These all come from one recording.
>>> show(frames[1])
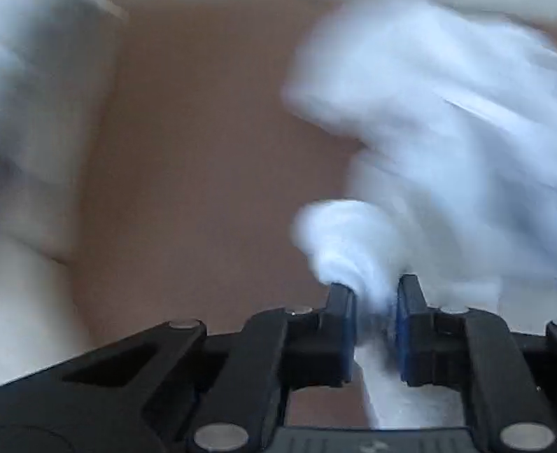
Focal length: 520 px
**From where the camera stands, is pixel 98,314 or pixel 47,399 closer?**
Pixel 47,399

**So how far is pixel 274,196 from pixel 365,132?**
8.4 cm

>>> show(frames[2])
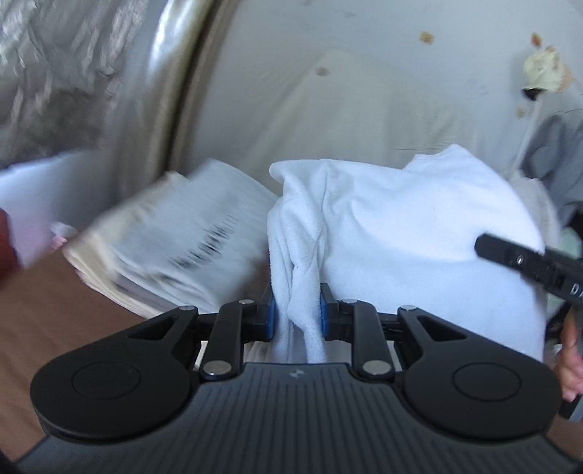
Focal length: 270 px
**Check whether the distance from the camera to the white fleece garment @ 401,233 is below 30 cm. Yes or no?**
Yes

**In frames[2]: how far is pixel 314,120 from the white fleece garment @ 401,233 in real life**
73.4 cm

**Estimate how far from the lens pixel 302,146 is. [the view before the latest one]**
35.3 cm

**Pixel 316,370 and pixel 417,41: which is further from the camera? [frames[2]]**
Pixel 417,41

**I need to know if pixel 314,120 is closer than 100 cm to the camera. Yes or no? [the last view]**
Yes

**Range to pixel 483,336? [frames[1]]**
9.1 cm

